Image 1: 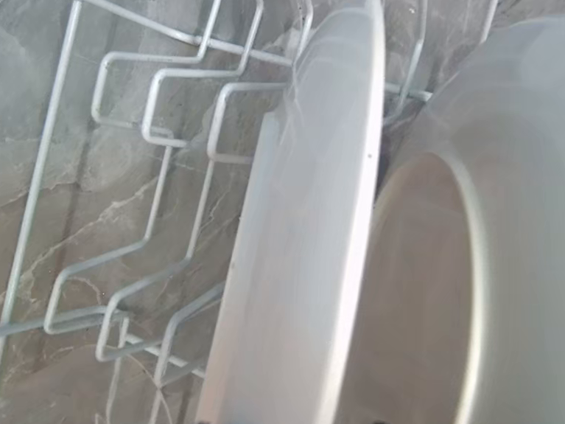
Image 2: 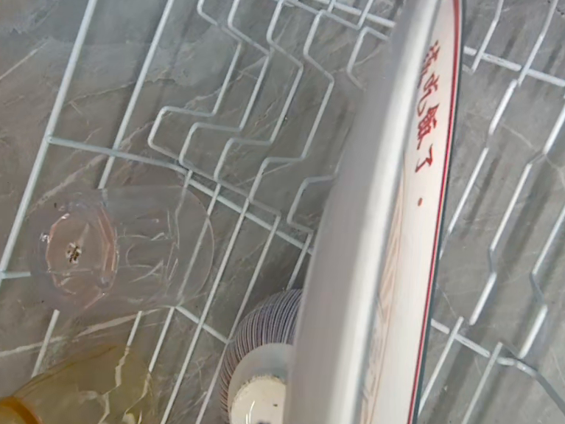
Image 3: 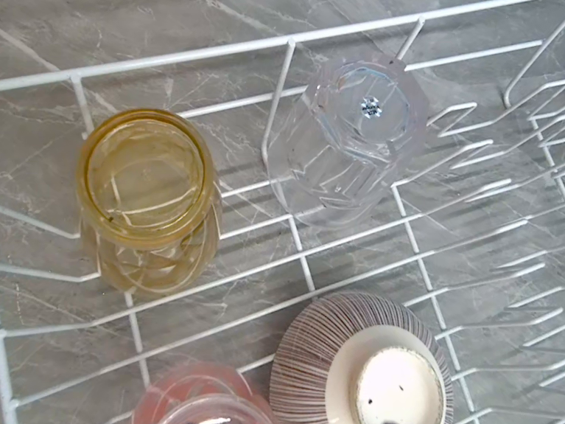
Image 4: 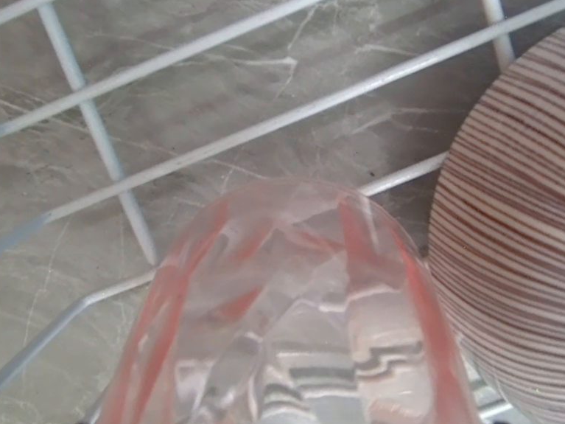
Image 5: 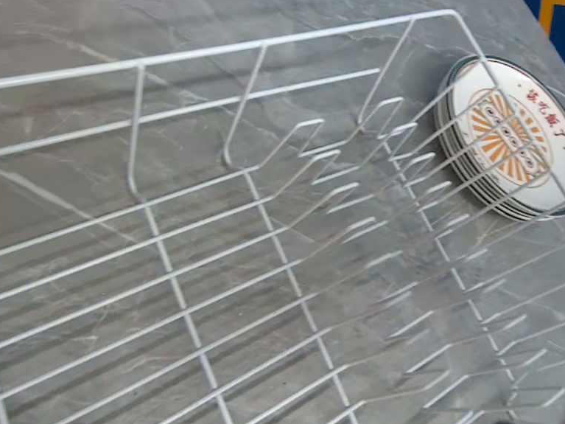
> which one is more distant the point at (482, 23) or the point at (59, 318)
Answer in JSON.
{"estimate": "point at (482, 23)"}
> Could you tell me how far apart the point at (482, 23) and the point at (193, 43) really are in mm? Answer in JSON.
{"estimate_mm": 403}
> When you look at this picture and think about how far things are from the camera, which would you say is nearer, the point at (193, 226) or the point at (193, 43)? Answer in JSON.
{"estimate": "point at (193, 226)"}
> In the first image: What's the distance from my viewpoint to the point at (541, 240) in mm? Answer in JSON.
{"estimate_mm": 96}
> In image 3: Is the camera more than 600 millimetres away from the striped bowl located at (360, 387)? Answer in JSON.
{"estimate": false}
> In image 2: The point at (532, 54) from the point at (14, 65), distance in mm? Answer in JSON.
{"estimate_mm": 441}
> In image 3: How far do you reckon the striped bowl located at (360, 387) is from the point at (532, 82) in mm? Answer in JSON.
{"estimate_mm": 327}
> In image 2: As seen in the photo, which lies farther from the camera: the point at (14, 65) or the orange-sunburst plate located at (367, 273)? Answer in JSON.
{"estimate": "point at (14, 65)"}
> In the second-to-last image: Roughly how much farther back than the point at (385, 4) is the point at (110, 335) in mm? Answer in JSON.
{"estimate_mm": 32}
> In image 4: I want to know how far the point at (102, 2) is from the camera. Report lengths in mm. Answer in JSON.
{"estimate_mm": 148}
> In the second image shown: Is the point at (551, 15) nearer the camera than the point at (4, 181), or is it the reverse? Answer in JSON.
{"estimate": "point at (551, 15)"}
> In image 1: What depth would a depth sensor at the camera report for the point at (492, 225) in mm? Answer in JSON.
{"estimate_mm": 107}
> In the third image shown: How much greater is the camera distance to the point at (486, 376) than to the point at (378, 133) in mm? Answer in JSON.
{"estimate_mm": 102}
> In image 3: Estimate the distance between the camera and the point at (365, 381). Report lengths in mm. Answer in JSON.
{"estimate_mm": 259}
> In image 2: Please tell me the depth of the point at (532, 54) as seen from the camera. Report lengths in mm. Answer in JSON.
{"estimate_mm": 290}
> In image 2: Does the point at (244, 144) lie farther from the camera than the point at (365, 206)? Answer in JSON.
{"estimate": true}
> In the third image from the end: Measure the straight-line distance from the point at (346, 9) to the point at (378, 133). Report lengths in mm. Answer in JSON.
{"estimate_mm": 194}
